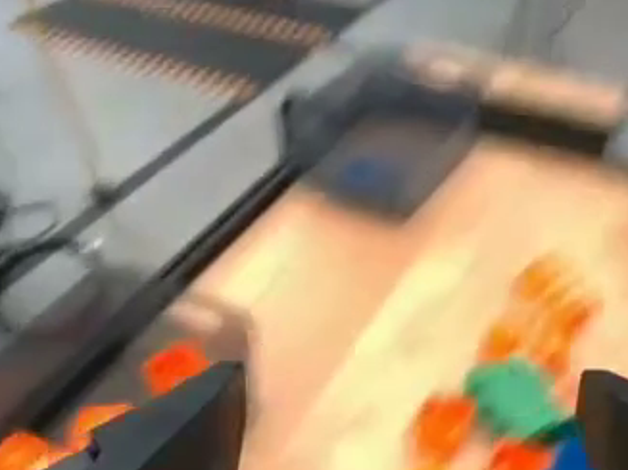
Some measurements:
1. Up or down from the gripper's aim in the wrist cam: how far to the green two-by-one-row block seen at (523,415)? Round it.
Down: 16 centimeters.
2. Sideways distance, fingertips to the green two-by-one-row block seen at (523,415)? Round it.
Right: 10 centimeters.
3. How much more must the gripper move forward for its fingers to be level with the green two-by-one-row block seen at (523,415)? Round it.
26 centimeters.
